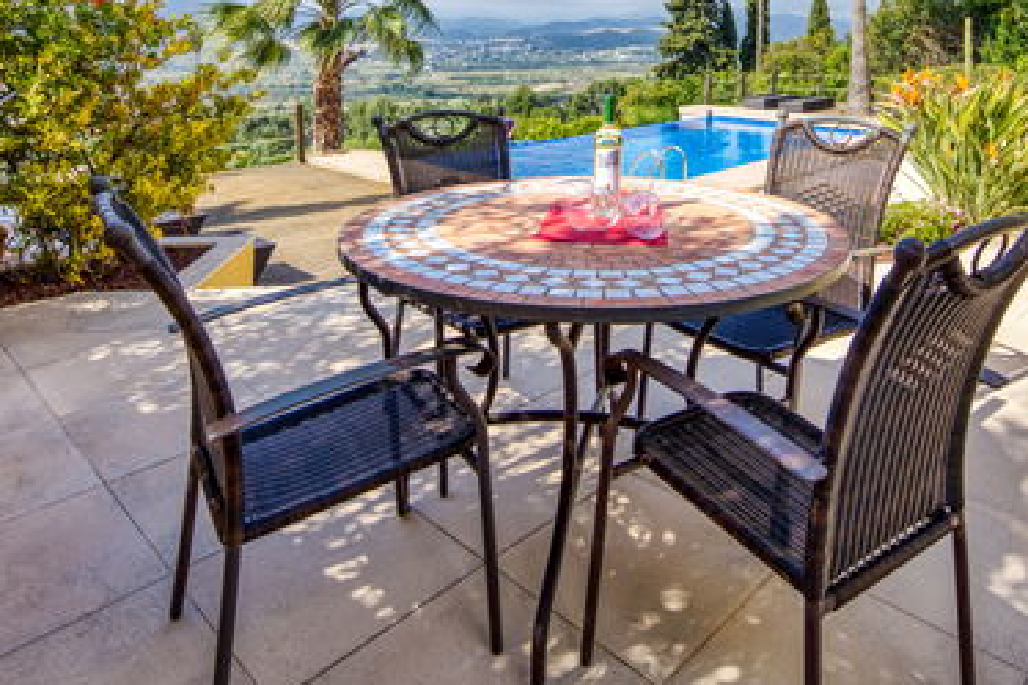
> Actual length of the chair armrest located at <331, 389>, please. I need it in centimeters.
44.6 centimeters.
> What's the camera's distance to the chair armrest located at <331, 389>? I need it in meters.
1.376 meters.
